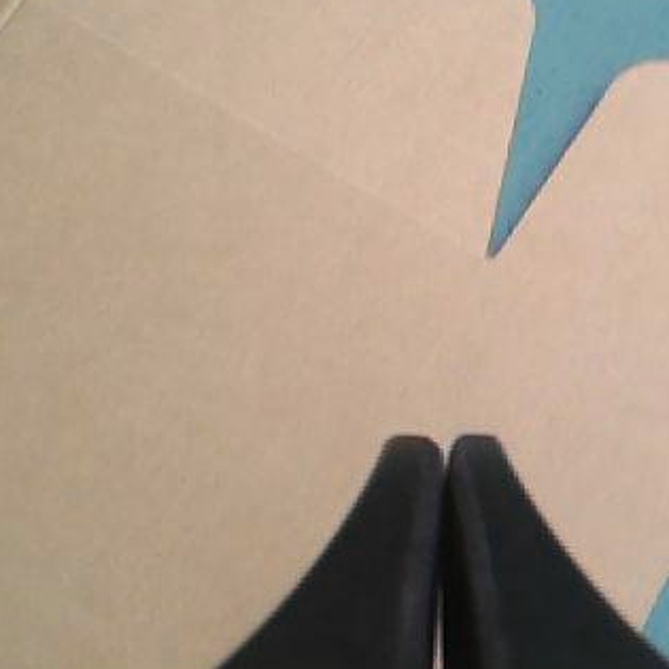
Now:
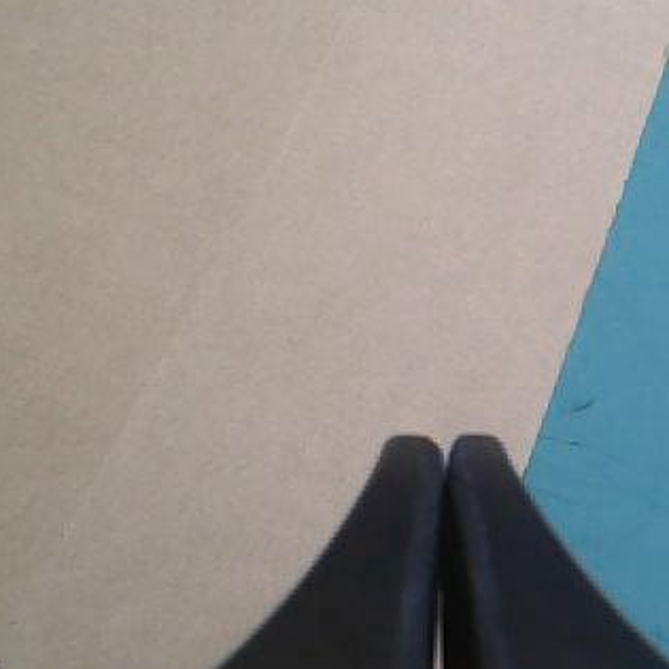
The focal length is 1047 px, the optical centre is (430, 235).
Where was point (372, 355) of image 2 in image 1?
out of view
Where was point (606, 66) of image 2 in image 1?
[635, 523]
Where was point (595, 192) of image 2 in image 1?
hidden
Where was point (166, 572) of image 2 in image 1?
out of view
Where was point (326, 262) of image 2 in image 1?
out of view
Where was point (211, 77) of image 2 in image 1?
[245, 499]
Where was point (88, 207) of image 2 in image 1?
[113, 640]
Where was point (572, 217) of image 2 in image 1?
out of view
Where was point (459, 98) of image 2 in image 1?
hidden
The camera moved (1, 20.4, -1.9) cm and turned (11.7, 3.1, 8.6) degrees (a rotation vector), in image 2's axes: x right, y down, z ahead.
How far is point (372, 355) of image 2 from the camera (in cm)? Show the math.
In image 1: out of view, so can't triangulate
Depth by eye ≈ 28.7 cm
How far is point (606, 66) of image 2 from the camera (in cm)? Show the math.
In image 1: (635, 523)
Lens distortion: small
Without the rotation = (635, 523) rotated by (-11.7, -3.1, -8.6) degrees = (651, 732)
Parallax in y = 732 − 66 = 666 px
Pixels from centre = 732 − 235 = 497 px
Depth = (focal length × move down − pixels from centre × move ahead) / parallax = (1047 × 20.4 − 497 × (-1.9)) / 666 = (21358.8 − (-944.3)) / 666 = 22303.1 / 666 = 33.5 cm
